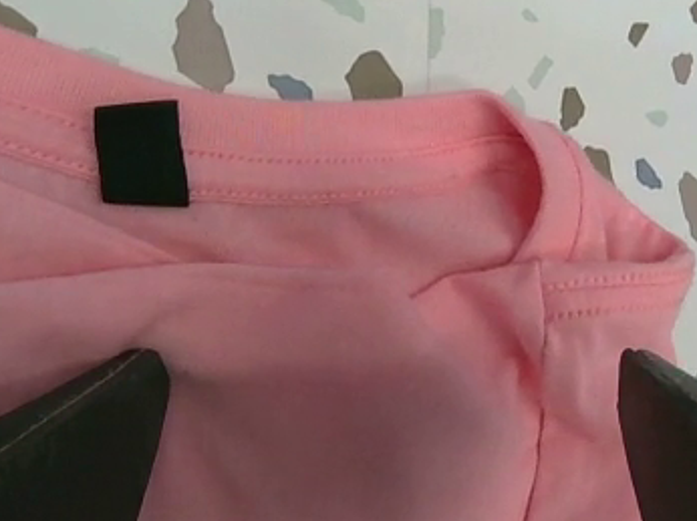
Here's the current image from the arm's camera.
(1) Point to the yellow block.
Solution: No yellow block visible.
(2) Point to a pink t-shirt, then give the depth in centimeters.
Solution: column 377, row 353, 16.6 centimetres
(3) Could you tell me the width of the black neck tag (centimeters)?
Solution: 1.5
